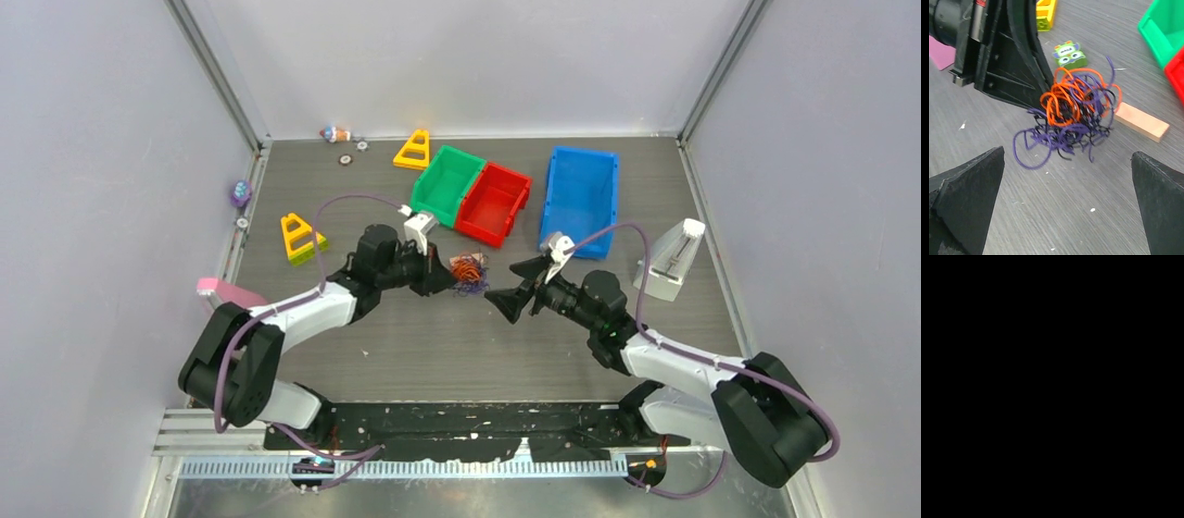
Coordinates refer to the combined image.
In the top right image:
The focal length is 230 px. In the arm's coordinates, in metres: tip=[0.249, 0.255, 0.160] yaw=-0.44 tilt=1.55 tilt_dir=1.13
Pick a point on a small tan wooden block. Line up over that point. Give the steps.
Small tan wooden block: at (1141, 122)
Spot straight below the gripper: (1098, 220)
Error right in the picture ≈ 0.068 m
Error up in the picture ≈ 0.116 m
Picture right, in the arm's axes = (cos(yaw), sin(yaw)) = (cos(-0.44), sin(-0.44)) = (0.905, -0.426)
Picture up, in the arm's axes = (-sin(yaw), cos(yaw)) = (0.426, 0.905)
Move = error right × picture right + error up × picture up = 0.068 × (0.905, -0.426) + 0.116 × (0.426, 0.905) = (0.111, 0.076) m
Target = tip + move = (0.249, 0.255) + (0.111, 0.076) = (0.360, 0.331) m
Length of the move = √(0.111² + 0.076²) = 0.135 m
Lined up already (within 0.02 m)? 0.135 ≥ 0.02, so no
